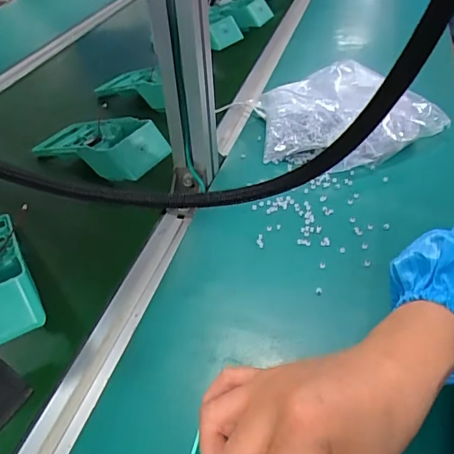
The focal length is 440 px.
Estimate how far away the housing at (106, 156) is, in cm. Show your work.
Opposite edges: (32, 148), (171, 148)
True size: about 17.9 cm
Size in pixels = 171 - 32 = 139 px
Distance = focal length * true size / size in pixels = 440 * 17.9 / 139 = 56.7 cm
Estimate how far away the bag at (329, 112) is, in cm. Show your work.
Opposite edges: (263, 162), (422, 97)
True size: about 23.1 cm
Size in pixels = sqrt((422 - 263)^2 + (162 - 97)^2) = 172 px
Distance = focal length * true size / size in pixels = 440 * 23.1 / 172 = 59.1 cm
